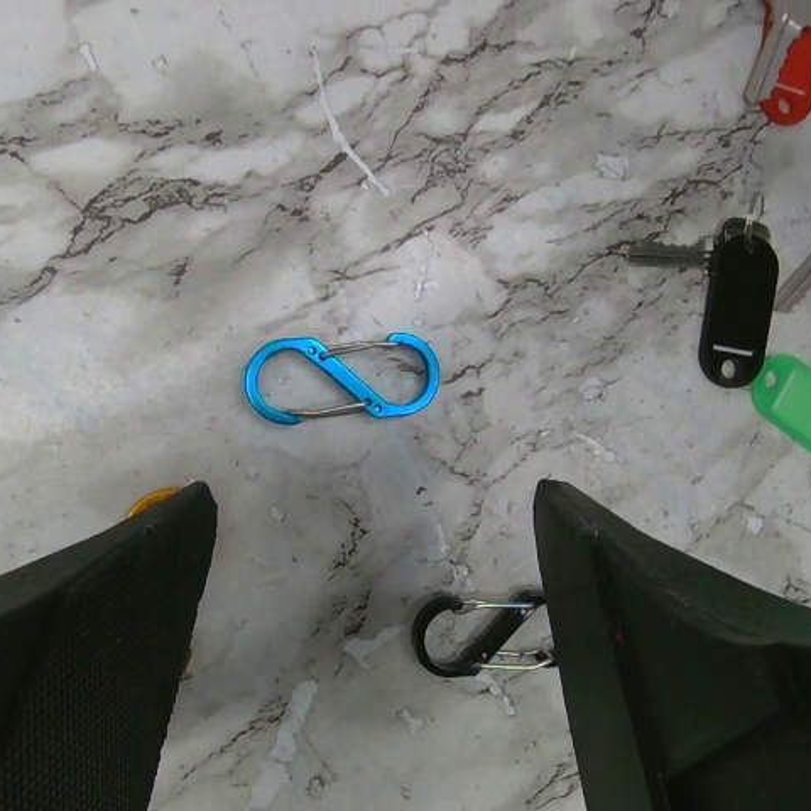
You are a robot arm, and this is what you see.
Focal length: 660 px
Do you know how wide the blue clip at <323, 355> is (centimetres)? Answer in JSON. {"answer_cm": 1.9}
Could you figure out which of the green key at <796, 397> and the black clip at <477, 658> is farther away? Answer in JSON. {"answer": "green key"}
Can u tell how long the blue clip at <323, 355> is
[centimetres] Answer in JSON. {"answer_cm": 5.1}
